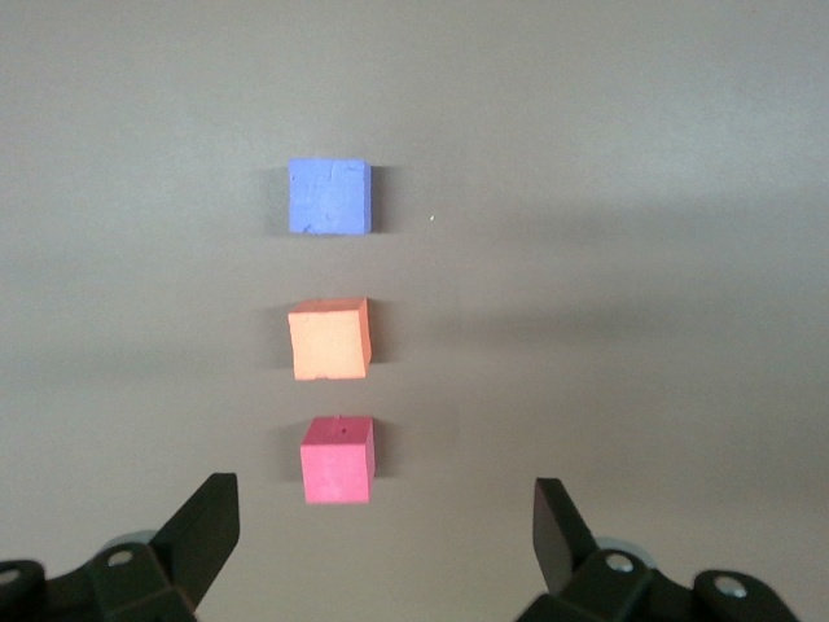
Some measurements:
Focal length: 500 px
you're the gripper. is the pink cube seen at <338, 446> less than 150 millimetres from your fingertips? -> No
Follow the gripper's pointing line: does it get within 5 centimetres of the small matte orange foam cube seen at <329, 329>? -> No
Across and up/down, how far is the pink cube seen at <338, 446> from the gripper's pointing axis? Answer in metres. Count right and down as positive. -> [-0.063, 0.081]
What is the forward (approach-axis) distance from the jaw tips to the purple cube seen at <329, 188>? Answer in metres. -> 0.251
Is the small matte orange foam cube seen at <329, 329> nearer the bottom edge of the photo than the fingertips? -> No
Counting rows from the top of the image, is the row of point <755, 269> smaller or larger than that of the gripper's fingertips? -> Smaller
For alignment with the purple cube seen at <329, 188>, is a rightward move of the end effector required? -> No
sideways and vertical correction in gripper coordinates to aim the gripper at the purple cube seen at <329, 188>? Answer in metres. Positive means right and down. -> [-0.061, -0.143]
